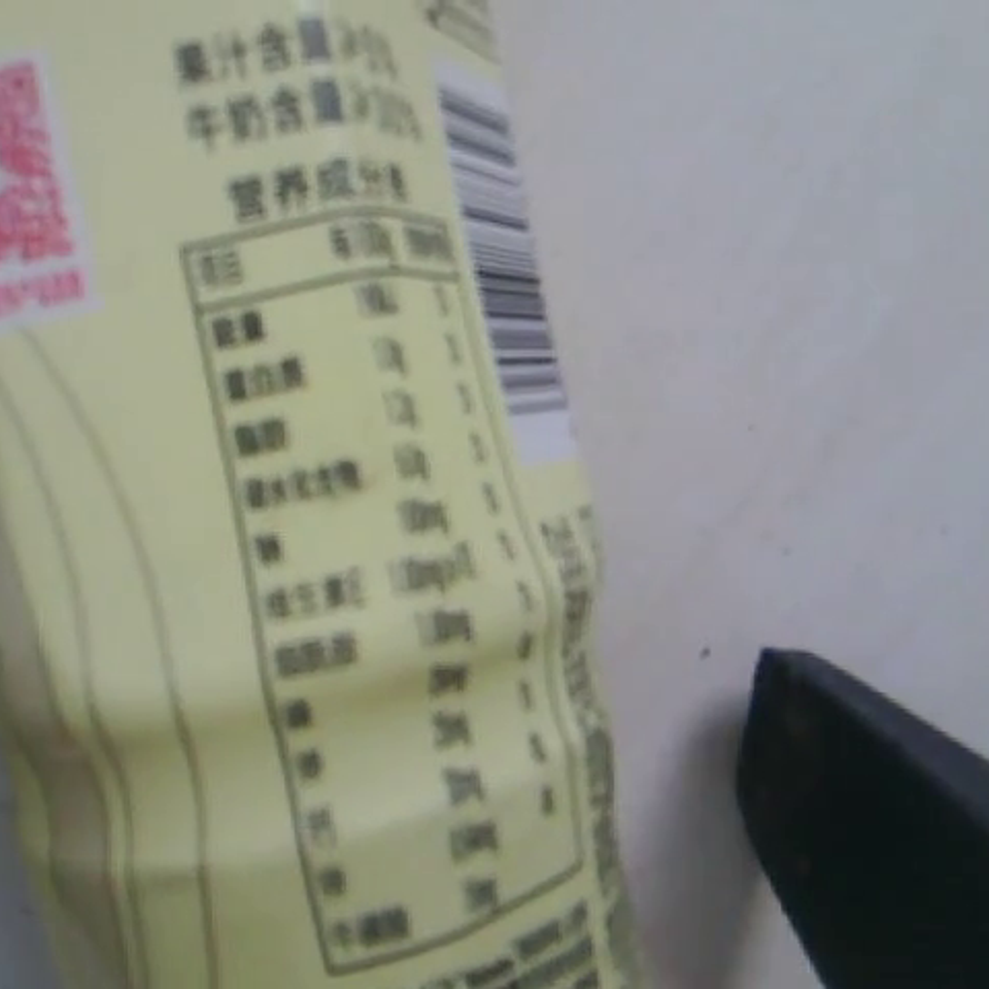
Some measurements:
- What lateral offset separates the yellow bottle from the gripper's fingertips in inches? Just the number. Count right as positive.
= -0.3
